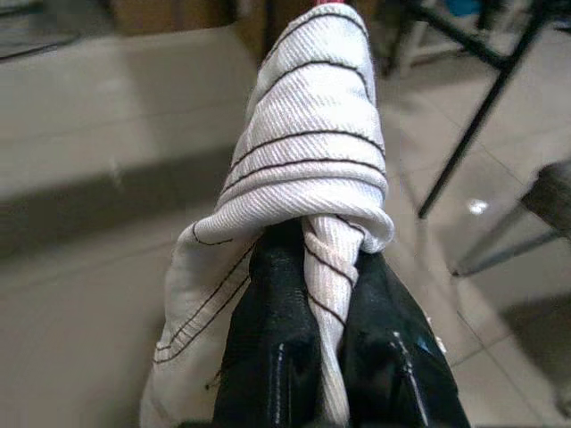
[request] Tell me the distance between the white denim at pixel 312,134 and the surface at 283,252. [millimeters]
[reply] 24 millimeters
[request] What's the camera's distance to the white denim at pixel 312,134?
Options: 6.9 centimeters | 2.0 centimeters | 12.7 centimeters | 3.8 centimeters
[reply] 6.9 centimeters
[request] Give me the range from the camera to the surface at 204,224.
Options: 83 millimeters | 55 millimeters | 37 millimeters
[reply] 83 millimeters
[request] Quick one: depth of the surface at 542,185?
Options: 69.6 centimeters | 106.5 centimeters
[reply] 69.6 centimeters
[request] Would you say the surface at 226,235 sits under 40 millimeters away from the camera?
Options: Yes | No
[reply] No
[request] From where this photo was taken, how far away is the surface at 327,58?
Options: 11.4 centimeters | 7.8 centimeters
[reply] 7.8 centimeters
